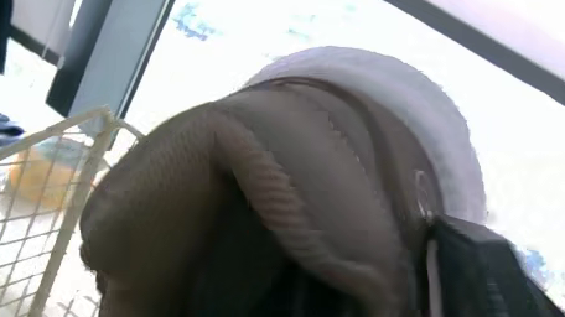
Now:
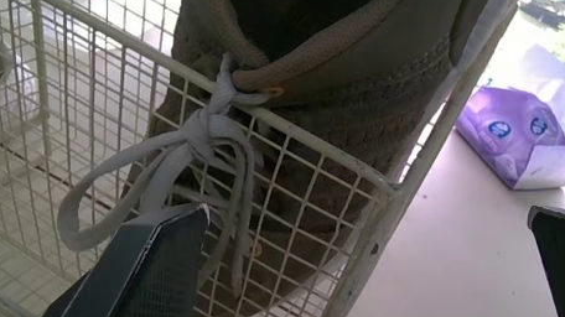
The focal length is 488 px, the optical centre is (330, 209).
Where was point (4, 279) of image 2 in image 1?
out of view
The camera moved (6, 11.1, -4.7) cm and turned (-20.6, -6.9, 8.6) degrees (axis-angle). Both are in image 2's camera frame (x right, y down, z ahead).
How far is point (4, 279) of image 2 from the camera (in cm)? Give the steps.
Match in image 1: out of view, so can't triangulate
Depth ~ 27.3 cm
